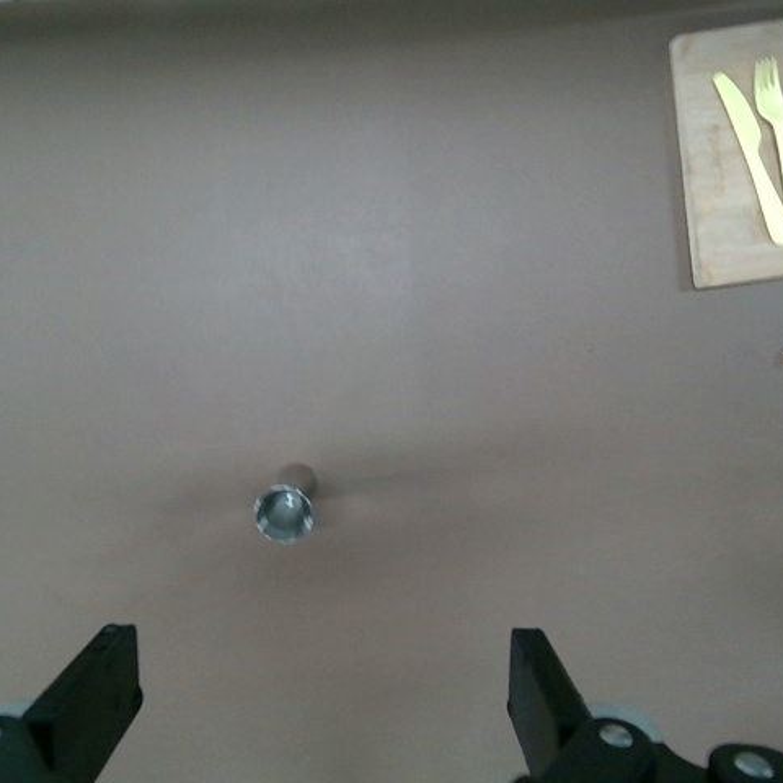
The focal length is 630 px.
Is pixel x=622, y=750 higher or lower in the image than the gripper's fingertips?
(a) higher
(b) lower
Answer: (b) lower
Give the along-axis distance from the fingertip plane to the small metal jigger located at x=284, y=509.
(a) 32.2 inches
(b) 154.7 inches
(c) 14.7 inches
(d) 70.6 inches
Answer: (c) 14.7 inches
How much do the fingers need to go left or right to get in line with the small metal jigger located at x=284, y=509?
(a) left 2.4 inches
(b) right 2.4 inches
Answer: (a) left 2.4 inches
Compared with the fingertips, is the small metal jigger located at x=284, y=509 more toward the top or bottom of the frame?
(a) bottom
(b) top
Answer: (b) top
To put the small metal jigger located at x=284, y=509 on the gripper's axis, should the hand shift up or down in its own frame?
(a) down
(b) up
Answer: (a) down
